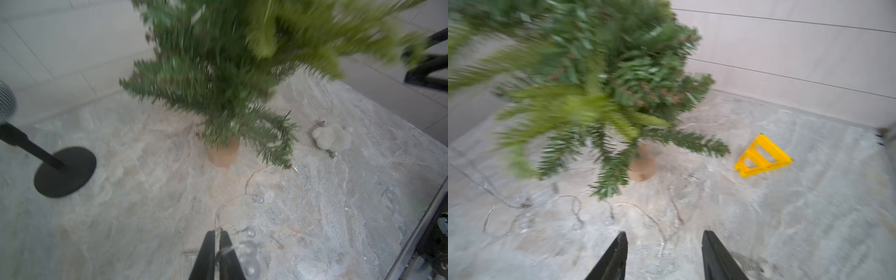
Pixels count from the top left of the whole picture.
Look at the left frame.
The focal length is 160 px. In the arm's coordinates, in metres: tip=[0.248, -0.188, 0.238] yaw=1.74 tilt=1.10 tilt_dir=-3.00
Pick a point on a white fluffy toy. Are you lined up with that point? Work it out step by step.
White fluffy toy: at (332, 139)
Going straight down, the gripper lands at: (213, 256)
Offset right in the picture ≈ 0.309 m
Offset up in the picture ≈ 0.237 m
Picture right, in the arm's axes = (cos(yaw), sin(yaw)) = (cos(1.74), sin(1.74)) = (-0.168, 0.986)
Picture up, in the arm's axes = (-sin(yaw), cos(yaw)) = (-0.986, -0.168)
Move = offset right × picture right + offset up × picture up = 0.309 × (-0.168, 0.986) + 0.237 × (-0.986, -0.168) = (-0.286, 0.265) m
Target = tip + move = (0.248, -0.188) + (-0.286, 0.265) = (-0.038, 0.077) m
Distance to move = √((-0.286)² + 0.265²) = 0.390 m
Lined up (within 0.02 m)? 0.390 ≥ 0.02, so no
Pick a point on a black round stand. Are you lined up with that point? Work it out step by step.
Black round stand: at (64, 171)
Going straight down, the gripper lands at: (213, 256)
Offset right in the picture ≈ -0.323 m
Offset up in the picture ≈ 0.145 m
Picture right, in the arm's axes = (cos(yaw), sin(yaw)) = (cos(1.74), sin(1.74)) = (-0.168, 0.986)
Picture up, in the arm's axes = (-sin(yaw), cos(yaw)) = (-0.986, -0.168)
Move = offset right × picture right + offset up × picture up = -0.323 × (-0.168, 0.986) + 0.145 × (-0.986, -0.168) = (-0.089, -0.343) m
Target = tip + move = (0.248, -0.188) + (-0.089, -0.343) = (0.159, -0.531) m
Distance to move = √((-0.089)² + (-0.343)²) = 0.354 m
Lined up (within 0.02 m)? 0.354 ≥ 0.02, so no
